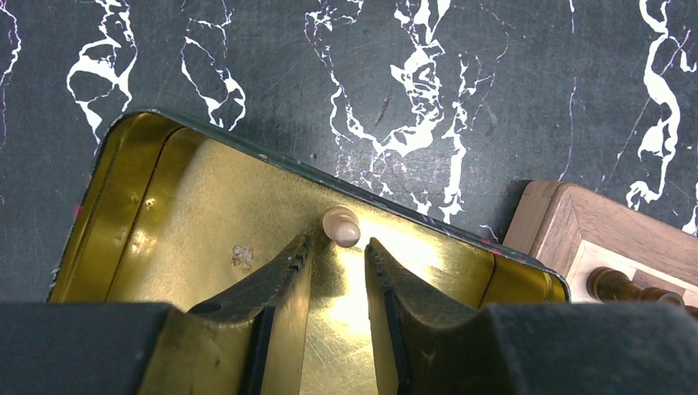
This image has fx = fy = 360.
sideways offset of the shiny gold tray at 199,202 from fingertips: Left by 6 centimeters
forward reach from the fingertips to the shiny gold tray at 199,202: 2 centimeters
